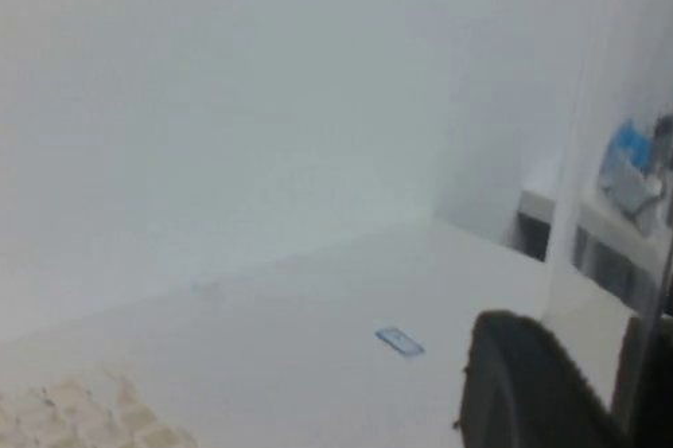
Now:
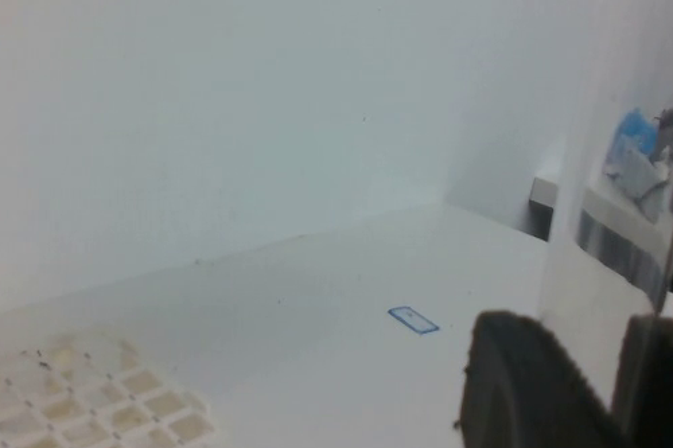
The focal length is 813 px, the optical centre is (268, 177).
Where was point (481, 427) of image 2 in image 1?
on the gripper
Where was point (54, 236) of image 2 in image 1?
[54, 276]
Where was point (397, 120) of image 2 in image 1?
[383, 146]
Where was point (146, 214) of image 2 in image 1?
[141, 251]
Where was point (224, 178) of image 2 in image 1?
[215, 212]
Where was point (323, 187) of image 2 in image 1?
[313, 214]
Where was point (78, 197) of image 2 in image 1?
[75, 238]
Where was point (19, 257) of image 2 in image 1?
[21, 298]
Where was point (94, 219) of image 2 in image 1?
[92, 259]
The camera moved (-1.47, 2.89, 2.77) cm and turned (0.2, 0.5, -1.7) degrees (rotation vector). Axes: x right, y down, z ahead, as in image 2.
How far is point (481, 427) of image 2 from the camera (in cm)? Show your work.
Same point in image 1: it moves with the camera, so can't triangulate
Estimated depth ≈ 10.6 cm
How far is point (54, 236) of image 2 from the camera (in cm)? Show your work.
Same point in image 1: (54, 276)
Lens distortion: small
Corrected for the turn = (54, 276) rotated by (-0.2, -0.5, 1.7) degrees = (43, 273)
Shift in y = 273 - 236 = 37 px
Pixels from centre = 273 - 177 = 96 px
Depth = (focal length * move down - pixels from centre * move ahead) / shift = (813 * 2.89 - 96 * 2.77) / 37 = (2349.57 - 265.92) / 37 = 2083.65 / 37 = 56.3 cm
